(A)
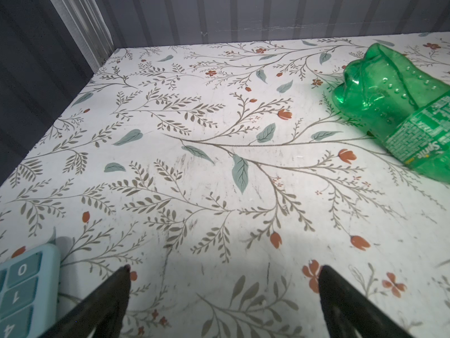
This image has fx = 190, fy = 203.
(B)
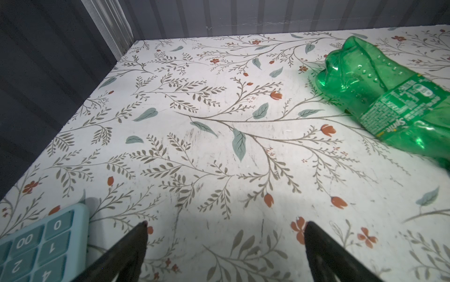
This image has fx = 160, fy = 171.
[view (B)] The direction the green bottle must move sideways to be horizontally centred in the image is left.
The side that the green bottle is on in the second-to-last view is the right.
